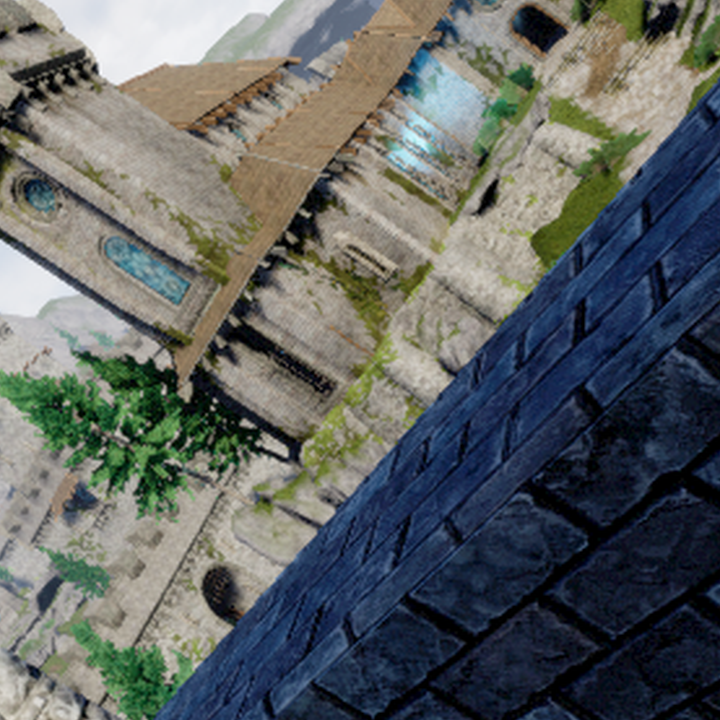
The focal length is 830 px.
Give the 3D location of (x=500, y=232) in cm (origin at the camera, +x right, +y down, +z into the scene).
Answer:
(598, -540, 3632)

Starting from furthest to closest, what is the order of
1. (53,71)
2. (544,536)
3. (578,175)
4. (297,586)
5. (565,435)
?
(578,175)
(53,71)
(297,586)
(544,536)
(565,435)

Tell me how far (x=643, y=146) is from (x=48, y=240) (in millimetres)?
24125

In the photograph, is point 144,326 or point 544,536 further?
point 144,326

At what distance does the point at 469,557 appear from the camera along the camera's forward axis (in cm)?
195

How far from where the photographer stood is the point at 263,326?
32.9 metres

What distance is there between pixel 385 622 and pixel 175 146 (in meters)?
35.0

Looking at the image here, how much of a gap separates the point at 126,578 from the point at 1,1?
35072mm

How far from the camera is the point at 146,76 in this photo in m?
44.9

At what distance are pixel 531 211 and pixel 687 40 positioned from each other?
9.26m

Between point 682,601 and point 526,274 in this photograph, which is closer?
point 682,601

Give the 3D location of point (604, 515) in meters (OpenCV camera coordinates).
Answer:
(0.53, 0.34, 1.81)

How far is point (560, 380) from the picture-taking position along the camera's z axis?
1889 mm

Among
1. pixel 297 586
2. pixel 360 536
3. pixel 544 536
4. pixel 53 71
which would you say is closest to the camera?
pixel 544 536

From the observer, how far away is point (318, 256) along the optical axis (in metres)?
34.3

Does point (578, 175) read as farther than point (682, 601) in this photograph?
Yes

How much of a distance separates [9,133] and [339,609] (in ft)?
107

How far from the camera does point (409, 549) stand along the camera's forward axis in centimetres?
210

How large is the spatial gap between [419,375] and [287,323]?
556 cm

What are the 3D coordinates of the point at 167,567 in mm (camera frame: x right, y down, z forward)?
(-13212, 14305, 55814)

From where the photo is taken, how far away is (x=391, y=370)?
3171 centimetres

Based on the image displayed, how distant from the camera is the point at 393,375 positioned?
31803mm

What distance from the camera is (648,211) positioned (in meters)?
2.07
